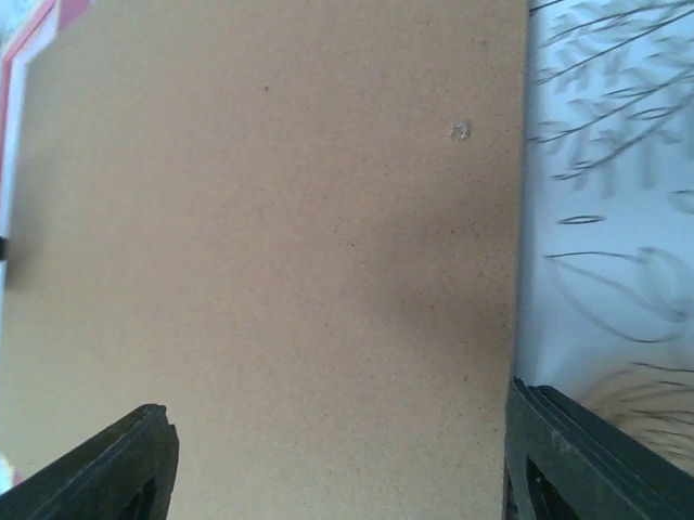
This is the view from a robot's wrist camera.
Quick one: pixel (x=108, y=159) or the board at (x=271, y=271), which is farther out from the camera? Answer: I think pixel (x=108, y=159).
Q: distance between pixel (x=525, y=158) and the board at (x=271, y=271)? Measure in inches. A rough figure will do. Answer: About 4 inches apart.
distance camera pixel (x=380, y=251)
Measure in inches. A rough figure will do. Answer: Looks like 5 inches.
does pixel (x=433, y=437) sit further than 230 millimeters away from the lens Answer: No
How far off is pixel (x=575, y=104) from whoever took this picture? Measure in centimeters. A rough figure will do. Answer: Around 9 centimeters.
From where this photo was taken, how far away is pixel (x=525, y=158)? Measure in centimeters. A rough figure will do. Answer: Its depth is about 10 centimeters.
